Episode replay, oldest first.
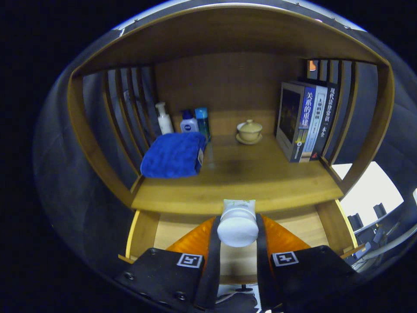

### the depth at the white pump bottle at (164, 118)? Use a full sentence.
From where the picture was taken, the white pump bottle at (164, 118) is about 47.6 cm away.

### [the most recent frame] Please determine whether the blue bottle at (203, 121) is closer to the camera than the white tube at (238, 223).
Nope.

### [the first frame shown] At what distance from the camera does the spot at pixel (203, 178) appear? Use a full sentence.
The spot at pixel (203, 178) is at a depth of 37.0 cm.

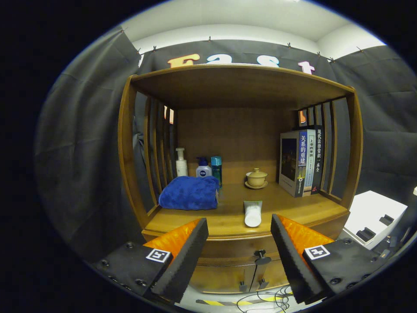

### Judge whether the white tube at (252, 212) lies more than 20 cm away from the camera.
Yep.

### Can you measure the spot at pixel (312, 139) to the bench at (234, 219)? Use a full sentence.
The spot at pixel (312, 139) and the bench at (234, 219) sit about 40.2 cm from each other.

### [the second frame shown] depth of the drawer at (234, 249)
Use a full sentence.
The drawer at (234, 249) sits 26.9 cm from the camera.

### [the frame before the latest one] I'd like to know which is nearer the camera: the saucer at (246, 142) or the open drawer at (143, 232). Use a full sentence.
For the saucer at (246, 142) versus the open drawer at (143, 232), closer to the camera is the open drawer.

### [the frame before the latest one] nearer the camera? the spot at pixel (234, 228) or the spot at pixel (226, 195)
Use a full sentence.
Between the spot at pixel (234, 228) and the spot at pixel (226, 195), the one that comes first in depth is the spot at pixel (234, 228).

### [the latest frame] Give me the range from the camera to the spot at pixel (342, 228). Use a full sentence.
The spot at pixel (342, 228) sits 23.8 cm from the camera.

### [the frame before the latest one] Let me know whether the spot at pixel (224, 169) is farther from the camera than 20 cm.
Yep.

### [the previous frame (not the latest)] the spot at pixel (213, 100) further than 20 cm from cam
Yep.

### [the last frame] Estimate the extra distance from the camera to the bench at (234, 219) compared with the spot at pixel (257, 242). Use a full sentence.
The bench at (234, 219) sits deeper in the scene than the spot at pixel (257, 242), by 7.9 cm.

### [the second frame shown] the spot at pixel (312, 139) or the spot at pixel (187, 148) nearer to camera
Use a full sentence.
Depth-wise, of the spot at pixel (312, 139) and the spot at pixel (187, 148), the nearer is the spot at pixel (312, 139).

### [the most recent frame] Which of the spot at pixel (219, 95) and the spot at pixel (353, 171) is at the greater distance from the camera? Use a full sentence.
Between the spot at pixel (219, 95) and the spot at pixel (353, 171), the one lying at greater depth is the spot at pixel (219, 95).

